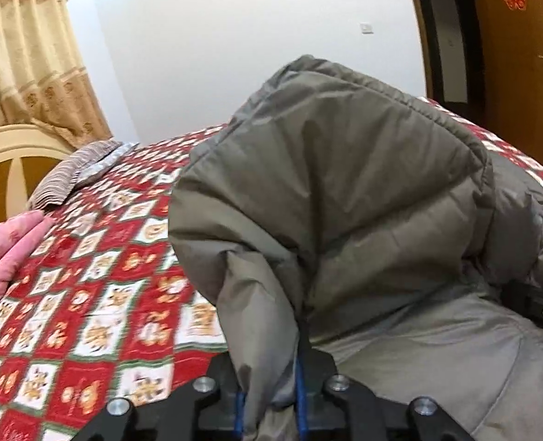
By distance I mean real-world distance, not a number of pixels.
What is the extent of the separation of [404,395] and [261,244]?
0.260 ft

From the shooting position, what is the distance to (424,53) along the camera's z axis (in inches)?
68.41

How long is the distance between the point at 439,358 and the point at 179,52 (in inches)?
94.62

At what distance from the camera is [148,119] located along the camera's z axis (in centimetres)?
216.7

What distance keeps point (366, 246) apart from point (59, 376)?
38.4 centimetres

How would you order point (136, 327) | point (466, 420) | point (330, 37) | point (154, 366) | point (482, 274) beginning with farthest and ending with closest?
point (330, 37) > point (136, 327) > point (154, 366) > point (482, 274) > point (466, 420)

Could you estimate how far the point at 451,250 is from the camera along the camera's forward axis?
11.0 centimetres

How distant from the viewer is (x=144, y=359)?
26.3cm

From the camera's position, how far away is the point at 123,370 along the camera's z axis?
0.254 m

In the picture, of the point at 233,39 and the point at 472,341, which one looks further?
the point at 233,39

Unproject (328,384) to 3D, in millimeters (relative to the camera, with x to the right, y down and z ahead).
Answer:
(17, 46, 70)

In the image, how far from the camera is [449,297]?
4.45 inches

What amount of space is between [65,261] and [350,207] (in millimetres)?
640

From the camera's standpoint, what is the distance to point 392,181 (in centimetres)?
10.7

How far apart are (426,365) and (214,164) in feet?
0.388

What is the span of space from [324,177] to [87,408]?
32.6cm

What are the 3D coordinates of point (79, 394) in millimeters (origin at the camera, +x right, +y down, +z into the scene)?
(-225, 192, 224)

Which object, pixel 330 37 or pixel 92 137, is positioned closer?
pixel 92 137

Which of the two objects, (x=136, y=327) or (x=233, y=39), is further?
(x=233, y=39)

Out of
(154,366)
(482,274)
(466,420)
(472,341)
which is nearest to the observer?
(466,420)

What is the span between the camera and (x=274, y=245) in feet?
0.359

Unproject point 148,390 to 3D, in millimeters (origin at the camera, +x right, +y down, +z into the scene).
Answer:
(-126, 167, 228)

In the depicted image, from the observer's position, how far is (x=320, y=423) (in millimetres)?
59
